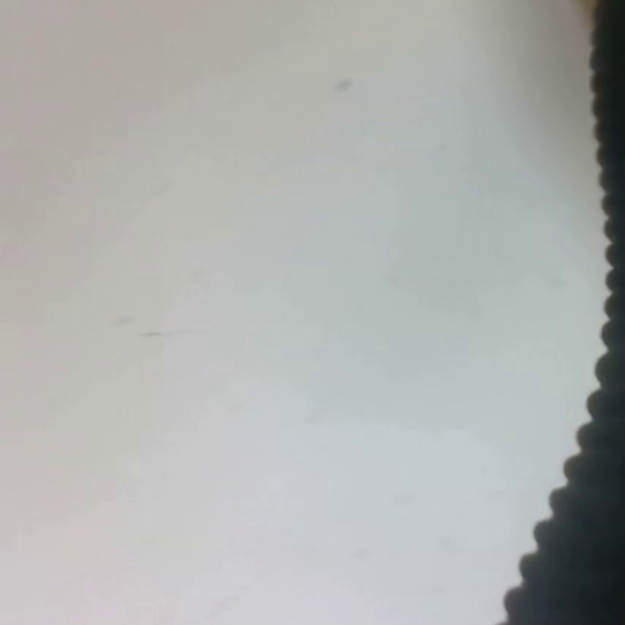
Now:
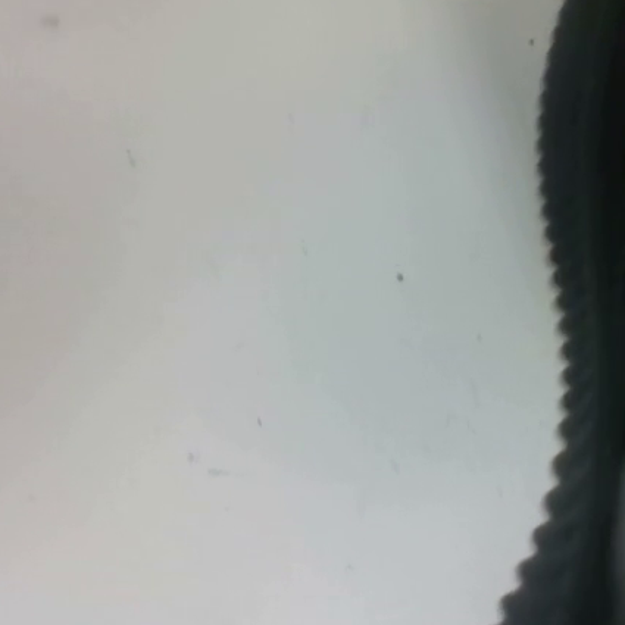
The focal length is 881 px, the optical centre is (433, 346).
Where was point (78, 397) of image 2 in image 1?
out of view
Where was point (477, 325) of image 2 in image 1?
[415, 146]
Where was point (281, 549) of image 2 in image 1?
[225, 418]
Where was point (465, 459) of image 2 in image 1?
[417, 299]
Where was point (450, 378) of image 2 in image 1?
[392, 211]
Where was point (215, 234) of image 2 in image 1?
[95, 68]
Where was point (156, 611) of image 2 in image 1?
[95, 498]
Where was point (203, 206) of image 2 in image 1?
[76, 35]
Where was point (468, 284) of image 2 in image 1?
[400, 99]
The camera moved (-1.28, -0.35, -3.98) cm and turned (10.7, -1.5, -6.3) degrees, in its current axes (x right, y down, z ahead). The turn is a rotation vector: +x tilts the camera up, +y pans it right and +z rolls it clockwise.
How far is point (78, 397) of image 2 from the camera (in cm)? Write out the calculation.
Match in image 1: out of view, so can't triangulate
Estimated depth: about 36.1 cm
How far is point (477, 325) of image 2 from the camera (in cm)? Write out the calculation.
Match in image 1: (415, 146)
Lens distortion: small
Corrected for the turn = (415, 146) rotated by (-10.7, 1.5, 6.3) degrees = (451, 314)
Parallax in x = 451 - 477 = -26 px
Pixels from centre = 451 - 433 = 18 px
Depth = (focal length * move right - pixels from centre * move ahead) / parallax = (881 * (-1.28) - 18 * (-3.98)) / (-26) = (-1127.68 - (-71.64)) / (-26) = -1056.04 / (-26) = 40.6 cm
